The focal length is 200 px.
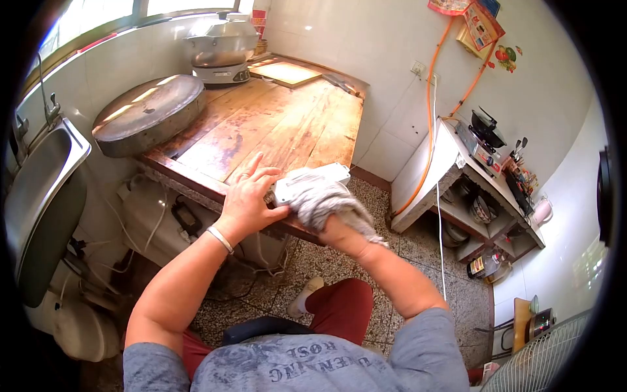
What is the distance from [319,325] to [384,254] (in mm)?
364

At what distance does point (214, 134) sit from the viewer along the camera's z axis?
1.520 feet

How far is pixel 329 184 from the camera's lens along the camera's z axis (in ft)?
1.253

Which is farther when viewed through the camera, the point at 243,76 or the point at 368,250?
the point at 243,76

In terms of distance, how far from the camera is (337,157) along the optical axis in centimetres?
52.1

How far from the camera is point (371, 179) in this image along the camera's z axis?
5.241ft

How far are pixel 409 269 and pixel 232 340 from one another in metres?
0.415

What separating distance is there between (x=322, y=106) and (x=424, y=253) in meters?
1.283

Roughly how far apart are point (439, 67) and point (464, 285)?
165.3cm

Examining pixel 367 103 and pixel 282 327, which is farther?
pixel 367 103

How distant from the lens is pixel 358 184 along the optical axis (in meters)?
1.506

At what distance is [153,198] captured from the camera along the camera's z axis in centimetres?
56.0

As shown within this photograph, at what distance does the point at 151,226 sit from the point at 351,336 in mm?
704

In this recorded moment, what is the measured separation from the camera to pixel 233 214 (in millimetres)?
312

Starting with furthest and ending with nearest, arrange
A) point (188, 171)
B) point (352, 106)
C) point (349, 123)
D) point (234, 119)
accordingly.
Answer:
point (352, 106) → point (349, 123) → point (234, 119) → point (188, 171)

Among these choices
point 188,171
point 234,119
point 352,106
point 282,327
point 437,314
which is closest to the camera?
point 437,314

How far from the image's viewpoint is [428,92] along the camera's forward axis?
40.85 inches

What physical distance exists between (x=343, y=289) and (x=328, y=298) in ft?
0.192

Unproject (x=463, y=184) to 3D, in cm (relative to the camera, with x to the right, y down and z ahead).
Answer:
(116.1, -9.2, 117.0)

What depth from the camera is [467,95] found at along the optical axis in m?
0.917

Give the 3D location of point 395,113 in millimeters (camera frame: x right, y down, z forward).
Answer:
(612, -587, 1228)

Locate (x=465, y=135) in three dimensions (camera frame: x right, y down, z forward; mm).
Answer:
(947, -370, 894)

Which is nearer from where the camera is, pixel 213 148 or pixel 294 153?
pixel 213 148
